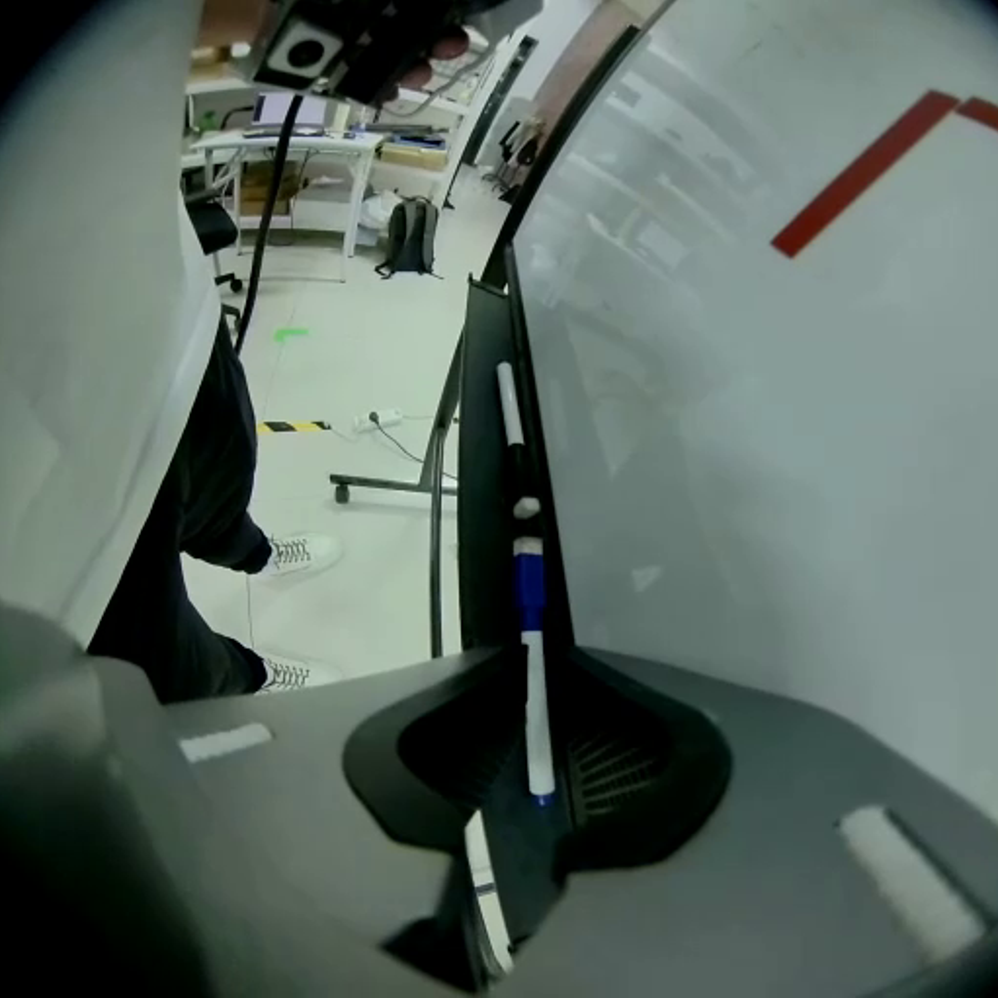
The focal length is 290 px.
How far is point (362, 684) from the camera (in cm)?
6.3
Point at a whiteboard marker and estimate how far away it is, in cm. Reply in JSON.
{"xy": [538, 696], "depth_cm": 10.7}
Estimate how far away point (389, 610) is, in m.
0.739
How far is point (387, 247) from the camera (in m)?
1.221
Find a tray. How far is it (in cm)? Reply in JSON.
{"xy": [487, 567], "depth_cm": 13.5}
